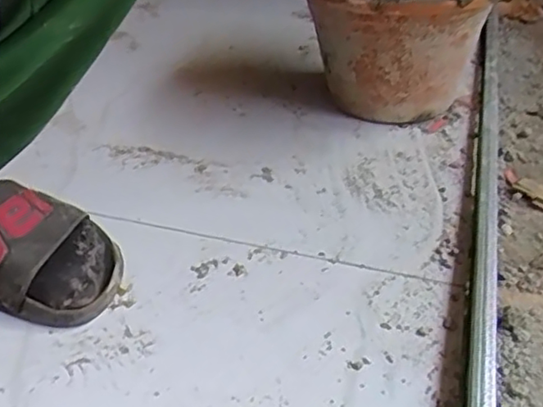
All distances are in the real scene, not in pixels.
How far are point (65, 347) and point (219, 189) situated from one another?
220mm

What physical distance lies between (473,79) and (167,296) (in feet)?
1.708

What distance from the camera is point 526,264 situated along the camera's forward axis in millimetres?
619

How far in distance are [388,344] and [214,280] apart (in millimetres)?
149

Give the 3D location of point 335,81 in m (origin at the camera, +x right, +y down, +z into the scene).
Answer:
(0.074, -0.141, 0.723)

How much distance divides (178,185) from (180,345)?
0.207 metres

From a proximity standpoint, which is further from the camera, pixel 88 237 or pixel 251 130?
pixel 251 130

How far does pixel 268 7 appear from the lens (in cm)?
108.9

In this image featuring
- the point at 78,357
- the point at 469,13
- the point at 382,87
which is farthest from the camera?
the point at 382,87

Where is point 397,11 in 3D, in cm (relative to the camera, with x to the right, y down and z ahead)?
(11.8, -18.0, 58.7)

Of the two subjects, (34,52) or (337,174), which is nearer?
(34,52)

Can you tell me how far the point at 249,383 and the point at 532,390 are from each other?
222 millimetres

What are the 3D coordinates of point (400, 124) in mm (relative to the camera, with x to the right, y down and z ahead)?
(144, -88, 701)

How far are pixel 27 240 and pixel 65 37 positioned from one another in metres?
0.213

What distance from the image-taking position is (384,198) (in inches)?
23.91

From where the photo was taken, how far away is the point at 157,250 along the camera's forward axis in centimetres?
55.0

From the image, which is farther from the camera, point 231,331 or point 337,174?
point 337,174

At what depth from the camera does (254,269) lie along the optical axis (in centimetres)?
53.3

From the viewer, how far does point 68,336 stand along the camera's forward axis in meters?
0.468

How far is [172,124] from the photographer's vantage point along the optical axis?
0.724 meters

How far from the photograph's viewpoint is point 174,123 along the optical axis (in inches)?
28.74

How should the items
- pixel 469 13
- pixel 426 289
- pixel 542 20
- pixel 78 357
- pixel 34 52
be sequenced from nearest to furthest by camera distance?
pixel 34 52 → pixel 78 357 → pixel 426 289 → pixel 469 13 → pixel 542 20

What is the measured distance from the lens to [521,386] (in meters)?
0.493
